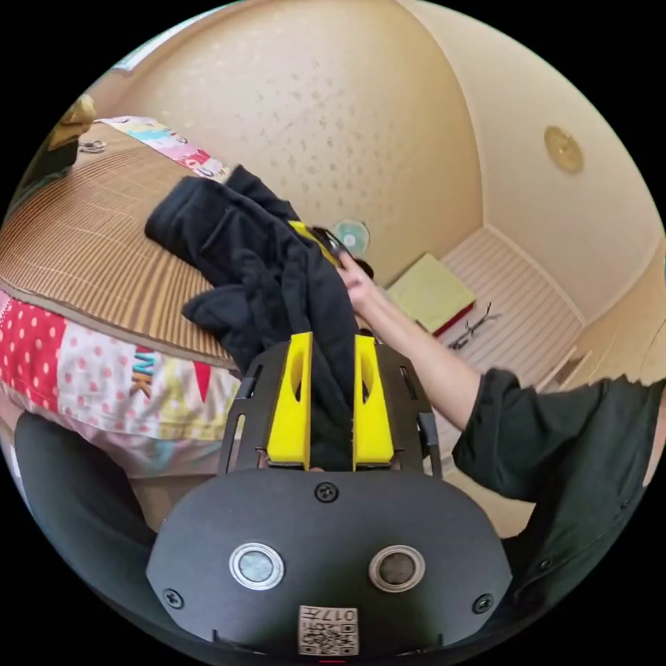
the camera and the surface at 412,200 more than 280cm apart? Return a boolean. False
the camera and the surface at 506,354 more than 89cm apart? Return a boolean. True
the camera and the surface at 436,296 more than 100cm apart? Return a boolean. True
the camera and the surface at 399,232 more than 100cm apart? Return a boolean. True
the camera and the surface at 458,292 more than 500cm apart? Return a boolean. False
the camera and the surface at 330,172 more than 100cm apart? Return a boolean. True
